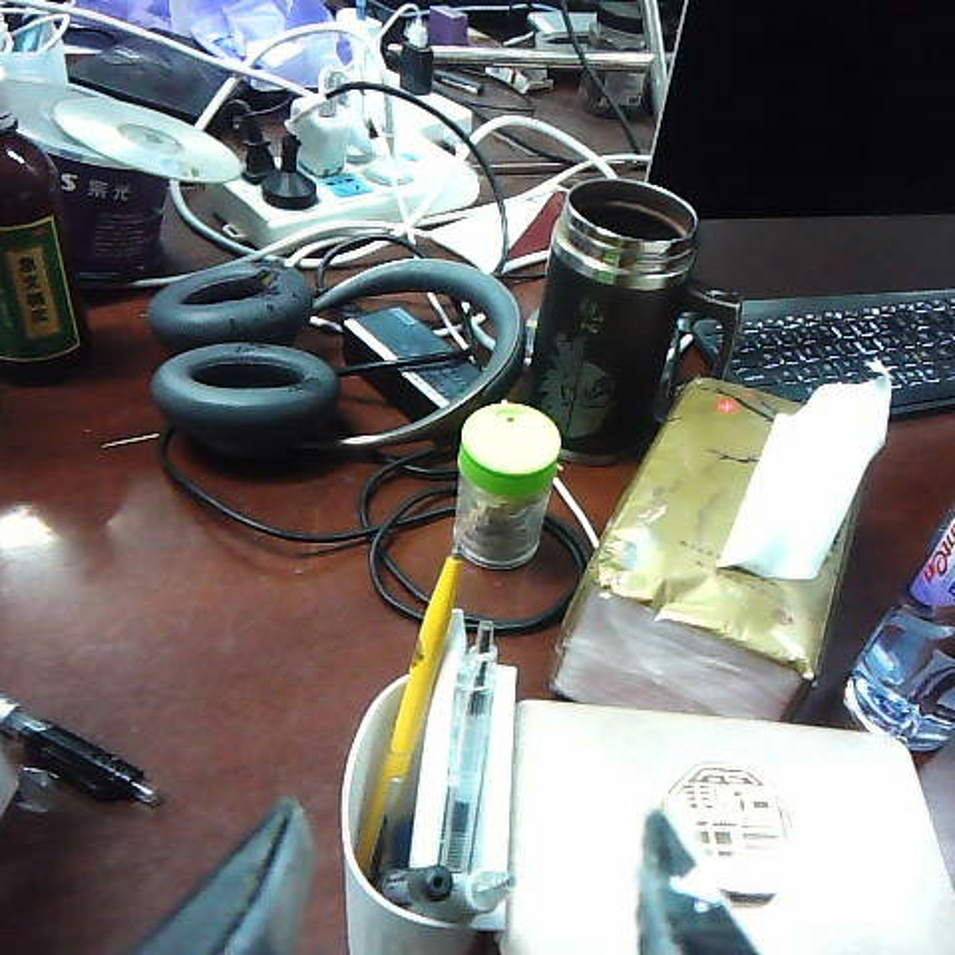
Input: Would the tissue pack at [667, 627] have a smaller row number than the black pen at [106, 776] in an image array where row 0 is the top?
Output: yes
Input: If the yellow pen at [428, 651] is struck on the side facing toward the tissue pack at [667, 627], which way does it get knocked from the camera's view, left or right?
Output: left
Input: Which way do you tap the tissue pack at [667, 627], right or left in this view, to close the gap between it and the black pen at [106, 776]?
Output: left
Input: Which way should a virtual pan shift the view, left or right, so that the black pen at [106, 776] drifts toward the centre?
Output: left
